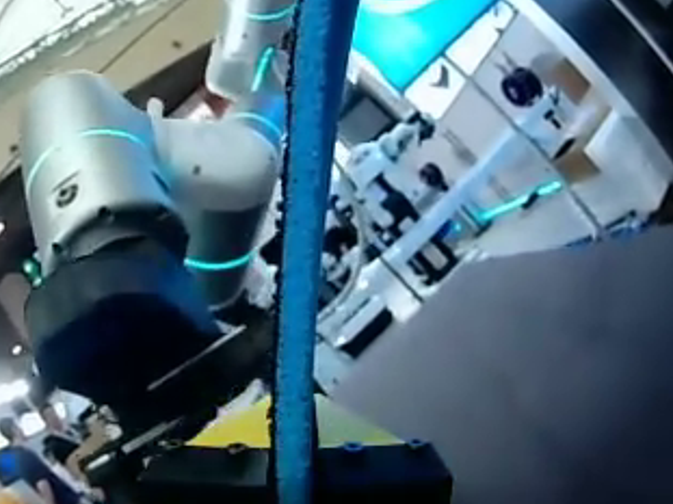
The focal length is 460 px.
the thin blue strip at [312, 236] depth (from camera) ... 0.07 metres
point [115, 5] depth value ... 4.89 metres
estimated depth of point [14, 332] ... 5.51 metres
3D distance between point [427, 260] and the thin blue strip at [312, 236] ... 3.28 metres
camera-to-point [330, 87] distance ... 0.06 metres
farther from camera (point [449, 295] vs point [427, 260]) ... Point [427, 260]
